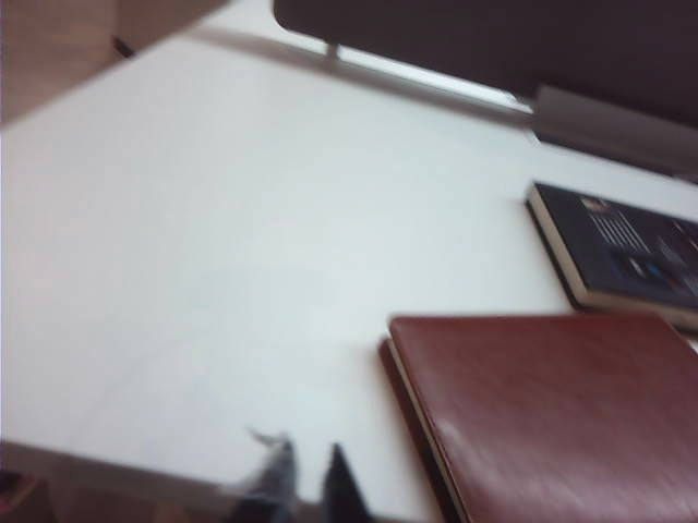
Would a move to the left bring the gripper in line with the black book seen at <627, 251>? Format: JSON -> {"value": false}
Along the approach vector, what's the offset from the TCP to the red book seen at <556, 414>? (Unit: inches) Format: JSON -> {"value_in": 4.9}
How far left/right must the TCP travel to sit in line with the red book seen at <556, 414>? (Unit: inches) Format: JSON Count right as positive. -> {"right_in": 4.4}
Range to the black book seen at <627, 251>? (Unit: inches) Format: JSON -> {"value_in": 16.7}
